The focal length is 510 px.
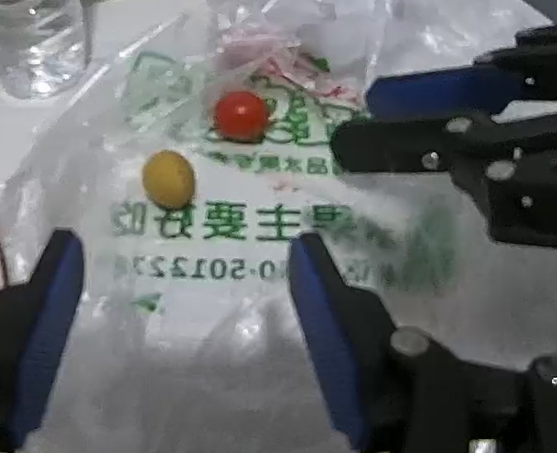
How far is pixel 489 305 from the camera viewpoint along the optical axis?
223 millimetres

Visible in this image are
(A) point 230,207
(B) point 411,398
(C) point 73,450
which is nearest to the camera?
(B) point 411,398

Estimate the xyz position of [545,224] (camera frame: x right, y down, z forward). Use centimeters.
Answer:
(6.0, 0.2, 10.3)

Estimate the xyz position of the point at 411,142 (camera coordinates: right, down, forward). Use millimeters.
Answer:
(40, -23, 146)

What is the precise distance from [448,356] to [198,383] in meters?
0.128

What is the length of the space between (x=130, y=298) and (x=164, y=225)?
4.1 centimetres

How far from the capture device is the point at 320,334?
0.102 meters

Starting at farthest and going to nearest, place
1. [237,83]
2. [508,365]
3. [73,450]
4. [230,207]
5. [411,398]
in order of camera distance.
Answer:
[237,83] > [230,207] > [508,365] > [73,450] > [411,398]

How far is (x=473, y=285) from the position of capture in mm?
229

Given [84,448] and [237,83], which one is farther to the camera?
[237,83]

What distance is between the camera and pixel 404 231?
0.245 m

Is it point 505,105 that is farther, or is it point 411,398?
point 505,105

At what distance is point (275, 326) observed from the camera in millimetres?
211

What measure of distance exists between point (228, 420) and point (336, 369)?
10.8 centimetres

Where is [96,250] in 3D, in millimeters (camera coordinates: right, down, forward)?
(-81, 12, 218)

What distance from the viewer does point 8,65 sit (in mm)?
251

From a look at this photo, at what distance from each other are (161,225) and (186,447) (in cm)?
10.5

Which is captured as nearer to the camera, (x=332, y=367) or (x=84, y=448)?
(x=332, y=367)

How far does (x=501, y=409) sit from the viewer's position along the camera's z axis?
7.9 cm

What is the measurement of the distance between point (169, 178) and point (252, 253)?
2.02 inches

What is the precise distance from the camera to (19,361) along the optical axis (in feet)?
0.249

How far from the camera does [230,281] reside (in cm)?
22.1

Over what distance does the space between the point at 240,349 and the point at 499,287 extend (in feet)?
0.411
